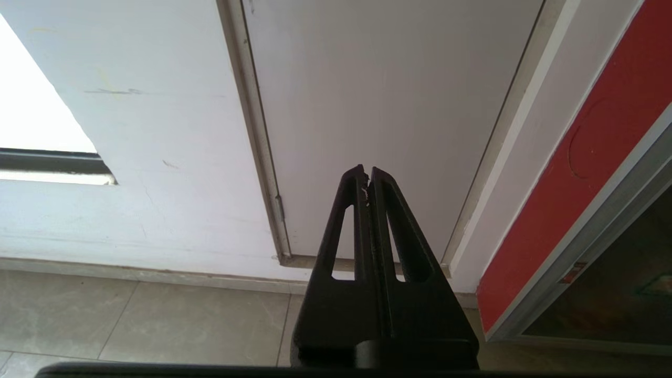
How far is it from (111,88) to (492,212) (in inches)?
35.51

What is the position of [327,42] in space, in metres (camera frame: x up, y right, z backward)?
(0.263, -0.016, -0.614)

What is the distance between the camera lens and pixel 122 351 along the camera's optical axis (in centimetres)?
111.3

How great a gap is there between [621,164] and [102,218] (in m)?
1.265

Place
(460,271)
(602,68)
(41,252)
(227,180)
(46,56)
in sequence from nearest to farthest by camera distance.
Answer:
(602,68), (46,56), (227,180), (460,271), (41,252)

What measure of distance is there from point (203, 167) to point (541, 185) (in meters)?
0.774

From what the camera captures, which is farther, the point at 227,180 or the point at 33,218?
the point at 33,218

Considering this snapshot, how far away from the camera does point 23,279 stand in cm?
129.8

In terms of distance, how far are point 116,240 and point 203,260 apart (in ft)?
0.942

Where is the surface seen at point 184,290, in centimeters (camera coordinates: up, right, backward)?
(-37.5, -56.1, -125.5)

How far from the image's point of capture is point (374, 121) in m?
0.728

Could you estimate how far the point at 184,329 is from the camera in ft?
3.807

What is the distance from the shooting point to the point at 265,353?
1106 mm

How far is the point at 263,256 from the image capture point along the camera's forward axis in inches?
43.47

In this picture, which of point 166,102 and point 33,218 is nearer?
point 166,102

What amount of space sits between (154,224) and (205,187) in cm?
28.0

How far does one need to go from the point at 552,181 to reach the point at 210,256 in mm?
999

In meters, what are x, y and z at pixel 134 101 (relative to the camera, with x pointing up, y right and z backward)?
(0.183, -0.419, -0.710)

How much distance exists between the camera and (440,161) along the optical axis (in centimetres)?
79.2

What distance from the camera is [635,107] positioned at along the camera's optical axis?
49.9 centimetres

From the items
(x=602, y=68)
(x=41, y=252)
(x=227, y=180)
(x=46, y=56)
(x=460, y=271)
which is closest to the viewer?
(x=602, y=68)

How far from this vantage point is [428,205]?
0.905m

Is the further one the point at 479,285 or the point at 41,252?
the point at 41,252
